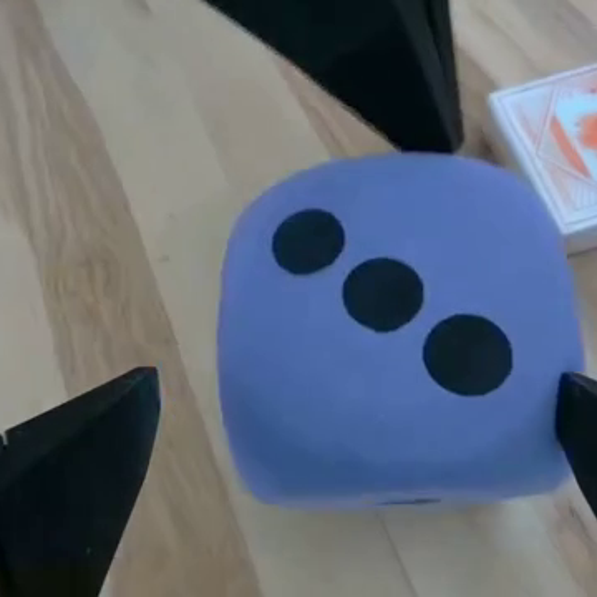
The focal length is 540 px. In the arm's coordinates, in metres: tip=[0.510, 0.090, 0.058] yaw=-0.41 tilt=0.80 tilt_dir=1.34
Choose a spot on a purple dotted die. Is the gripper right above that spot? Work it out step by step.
Purple dotted die: pixel (398, 334)
Spot straight below the gripper: (360, 392)
Gap right in the picture: about 0.009 m
Gap up in the picture: about 0.010 m
Picture right, in the arm's axes = (cos(yaw), sin(yaw)) = (cos(-0.41), sin(-0.41)) = (0.917, -0.399)
Picture up, in the arm's axes = (-sin(yaw), cos(yaw)) = (0.399, 0.917)
Move = gap right * picture right + gap up * picture up = 0.009 * (0.917, -0.399) + 0.010 * (0.399, 0.917) = (0.012, 0.006) m
Goal = tip + move = (0.510, 0.090) + (0.012, 0.006) = (0.522, 0.096) m
Distance to move = sqrt(0.012^2 + 0.006^2) = 0.013 m
Lined up (within 0.02 m)? 0.013 < 0.02, so yes
